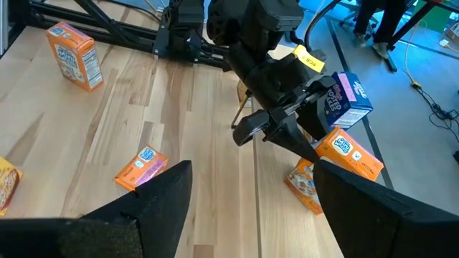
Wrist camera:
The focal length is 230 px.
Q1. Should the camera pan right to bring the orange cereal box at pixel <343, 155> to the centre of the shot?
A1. yes

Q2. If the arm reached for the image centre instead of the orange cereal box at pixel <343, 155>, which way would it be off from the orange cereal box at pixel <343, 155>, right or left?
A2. left

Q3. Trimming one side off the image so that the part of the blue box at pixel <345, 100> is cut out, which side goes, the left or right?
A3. right

